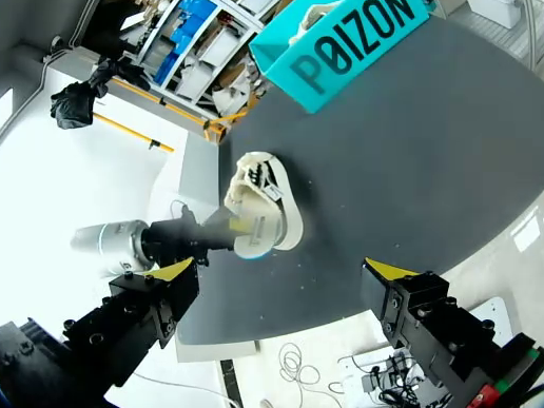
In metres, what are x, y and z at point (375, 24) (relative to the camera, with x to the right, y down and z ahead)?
(0.205, -0.353, 0.299)

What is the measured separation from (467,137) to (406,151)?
10.5 centimetres

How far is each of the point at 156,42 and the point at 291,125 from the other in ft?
8.368

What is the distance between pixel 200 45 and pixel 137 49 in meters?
1.123

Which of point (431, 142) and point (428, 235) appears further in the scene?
point (431, 142)

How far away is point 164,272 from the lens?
9.5cm

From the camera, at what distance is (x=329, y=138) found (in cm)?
42.2

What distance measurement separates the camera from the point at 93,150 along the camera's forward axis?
1.477 meters

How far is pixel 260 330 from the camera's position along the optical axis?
1.345 feet

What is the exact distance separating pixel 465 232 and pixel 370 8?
421 millimetres

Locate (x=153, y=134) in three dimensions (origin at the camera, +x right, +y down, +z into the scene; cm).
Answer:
(-123.8, -69.4, 199.7)

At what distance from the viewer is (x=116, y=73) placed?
1.486 meters

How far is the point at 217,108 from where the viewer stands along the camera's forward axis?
253.2 centimetres

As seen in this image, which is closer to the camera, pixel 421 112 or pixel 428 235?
pixel 428 235

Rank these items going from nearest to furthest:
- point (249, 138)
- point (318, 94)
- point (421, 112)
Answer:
1. point (421, 112)
2. point (318, 94)
3. point (249, 138)

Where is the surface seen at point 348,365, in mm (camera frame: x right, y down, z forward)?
(341, 762, 793)

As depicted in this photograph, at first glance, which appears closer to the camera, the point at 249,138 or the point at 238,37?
the point at 249,138

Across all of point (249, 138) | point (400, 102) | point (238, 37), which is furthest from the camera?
point (238, 37)

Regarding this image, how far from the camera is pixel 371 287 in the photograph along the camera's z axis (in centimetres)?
9.8

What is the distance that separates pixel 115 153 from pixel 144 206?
584 mm

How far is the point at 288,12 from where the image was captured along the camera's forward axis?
1.533ft

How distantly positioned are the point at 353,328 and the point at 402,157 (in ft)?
3.186

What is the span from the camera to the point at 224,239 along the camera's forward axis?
35.7cm
